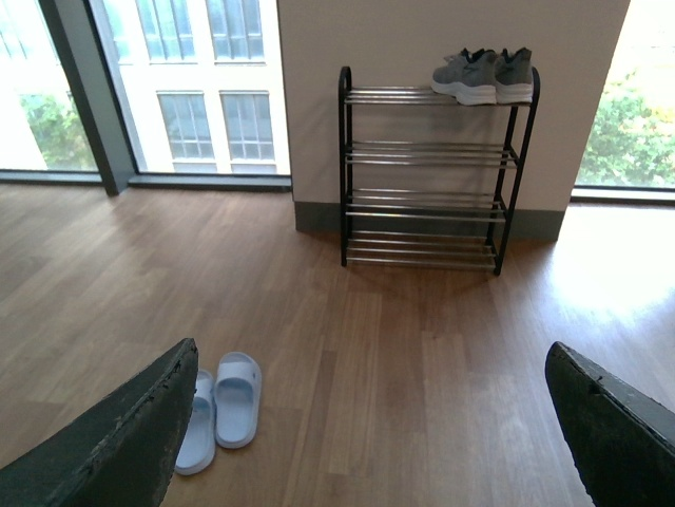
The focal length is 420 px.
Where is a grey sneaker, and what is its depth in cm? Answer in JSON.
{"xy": [467, 76], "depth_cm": 92.3}
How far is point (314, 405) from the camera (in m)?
0.87
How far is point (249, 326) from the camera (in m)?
1.05
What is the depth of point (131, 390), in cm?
7.8
